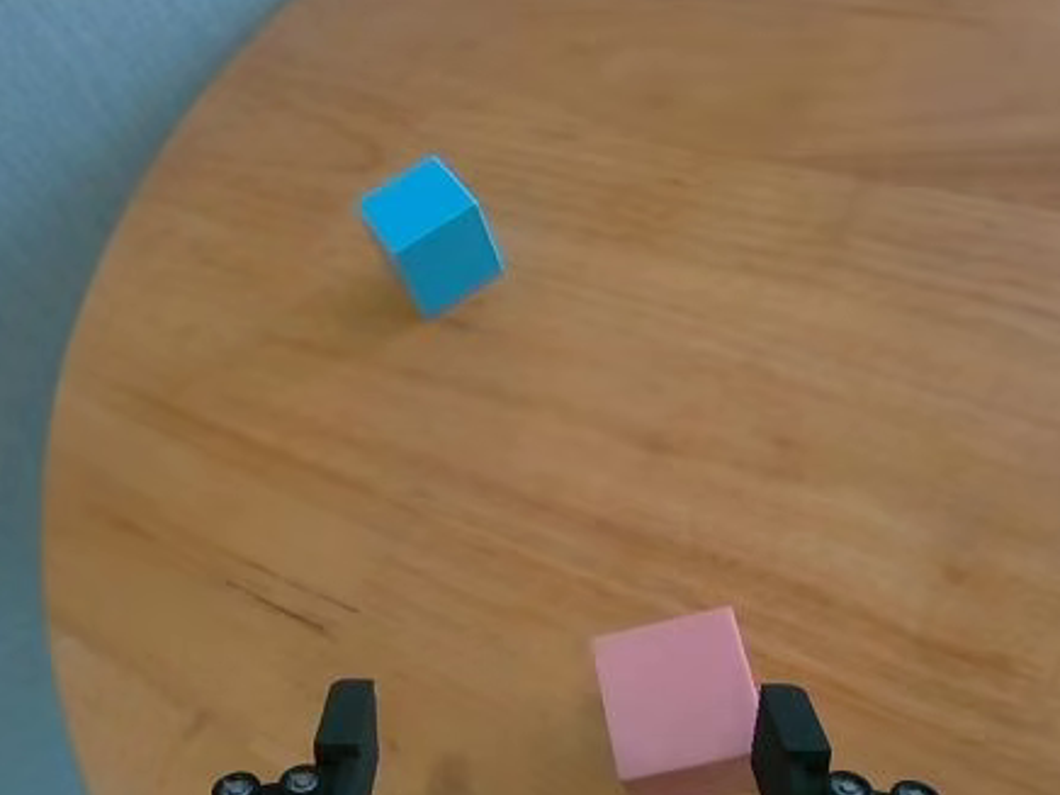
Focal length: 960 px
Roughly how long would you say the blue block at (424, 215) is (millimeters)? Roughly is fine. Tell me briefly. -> 42 mm or so.
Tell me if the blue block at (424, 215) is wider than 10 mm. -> yes
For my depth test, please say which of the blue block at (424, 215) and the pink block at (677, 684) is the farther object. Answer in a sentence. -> The blue block is further away.
